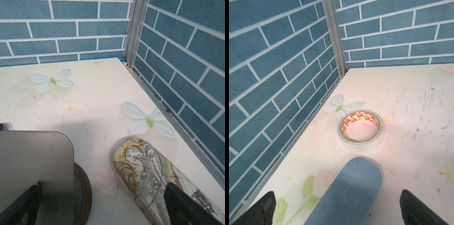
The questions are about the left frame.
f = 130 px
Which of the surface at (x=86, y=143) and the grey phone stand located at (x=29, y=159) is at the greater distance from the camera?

the surface at (x=86, y=143)

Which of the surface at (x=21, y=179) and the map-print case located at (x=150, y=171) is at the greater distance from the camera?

the map-print case located at (x=150, y=171)

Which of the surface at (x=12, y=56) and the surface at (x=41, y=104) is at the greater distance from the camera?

the surface at (x=12, y=56)

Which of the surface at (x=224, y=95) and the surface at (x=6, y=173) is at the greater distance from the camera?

the surface at (x=224, y=95)

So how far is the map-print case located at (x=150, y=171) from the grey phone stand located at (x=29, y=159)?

about 5.1 inches

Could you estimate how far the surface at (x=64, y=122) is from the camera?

about 8.9 inches

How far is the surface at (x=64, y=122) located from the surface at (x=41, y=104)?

about 2.8 inches

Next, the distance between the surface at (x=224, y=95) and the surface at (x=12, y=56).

about 20.0 inches

